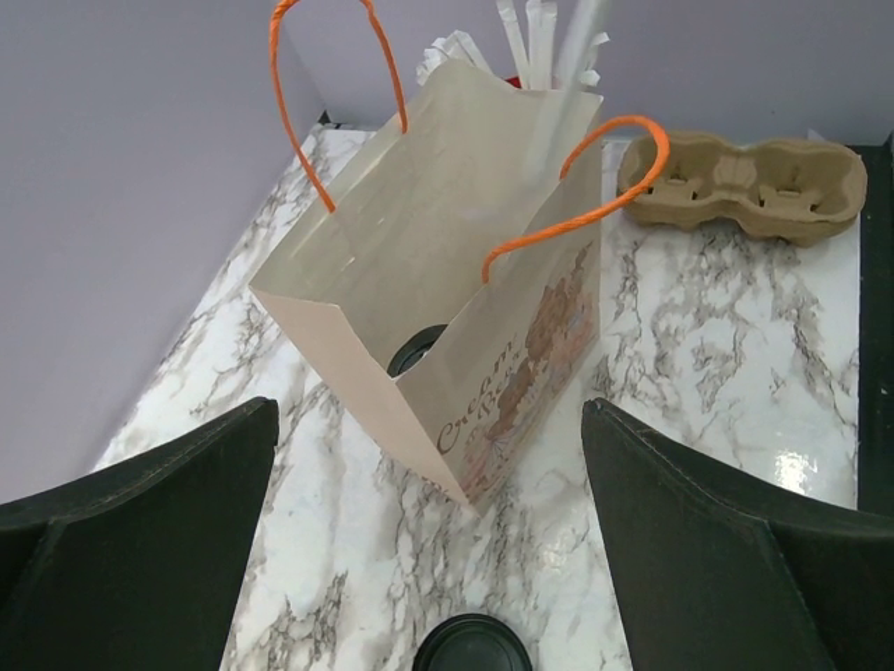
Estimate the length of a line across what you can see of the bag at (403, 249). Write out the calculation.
Physical span ~ 23.3 cm
Edges: (341, 398), (479, 70)
Span in pixels = sqrt((479 - 341)**2 + (398 - 70)**2) = 356 px
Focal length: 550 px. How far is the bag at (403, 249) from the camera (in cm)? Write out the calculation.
Distance = focal length * physical span / span in pixels = 550 * 23.3 / 356 = 36.0 cm
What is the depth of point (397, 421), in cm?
32.6
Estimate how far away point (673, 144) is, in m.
0.565
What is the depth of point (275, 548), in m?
0.501
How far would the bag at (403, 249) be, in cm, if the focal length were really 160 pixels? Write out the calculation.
Distance = focal length * physical span / span in pixels = 160 * 23.3 / 356 = 10.5 cm
